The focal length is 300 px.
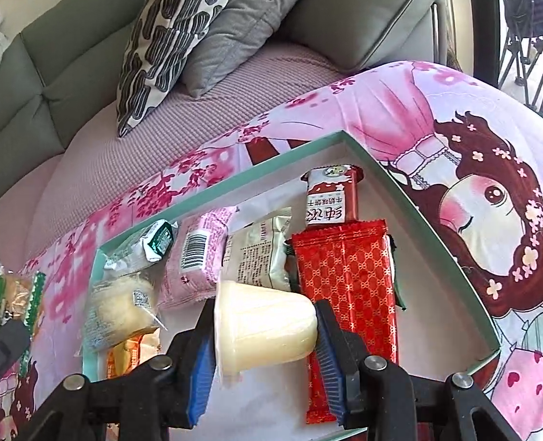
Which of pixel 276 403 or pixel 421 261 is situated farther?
pixel 421 261

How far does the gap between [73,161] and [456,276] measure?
71.8 centimetres

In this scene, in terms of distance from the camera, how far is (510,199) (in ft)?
0.615

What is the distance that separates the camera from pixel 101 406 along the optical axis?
0.059m

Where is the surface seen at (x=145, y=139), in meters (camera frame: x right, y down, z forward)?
(-0.211, -0.138, 0.455)

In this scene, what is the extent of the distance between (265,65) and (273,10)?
0.347 ft

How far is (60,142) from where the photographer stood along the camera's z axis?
81.7 cm

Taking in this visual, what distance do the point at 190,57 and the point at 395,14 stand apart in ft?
1.150

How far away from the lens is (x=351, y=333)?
0.094 m

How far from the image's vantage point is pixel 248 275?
208 millimetres

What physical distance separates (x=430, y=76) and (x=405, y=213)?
0.253m

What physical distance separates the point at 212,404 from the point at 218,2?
535 millimetres

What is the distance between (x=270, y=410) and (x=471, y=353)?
5.24 inches

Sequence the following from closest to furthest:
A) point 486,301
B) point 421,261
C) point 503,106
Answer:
point 486,301
point 421,261
point 503,106

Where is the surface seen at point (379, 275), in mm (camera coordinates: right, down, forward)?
(63, 31, 162)

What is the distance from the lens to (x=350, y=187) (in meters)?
0.225

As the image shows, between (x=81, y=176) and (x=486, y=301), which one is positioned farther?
(x=81, y=176)

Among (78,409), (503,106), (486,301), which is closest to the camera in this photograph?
(78,409)

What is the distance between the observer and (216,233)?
237mm

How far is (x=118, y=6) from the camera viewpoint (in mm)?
674

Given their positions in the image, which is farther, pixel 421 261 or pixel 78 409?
pixel 421 261

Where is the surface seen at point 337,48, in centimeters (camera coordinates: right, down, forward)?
(10.7, -27.6, 41.2)

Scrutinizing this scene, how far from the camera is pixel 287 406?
162mm
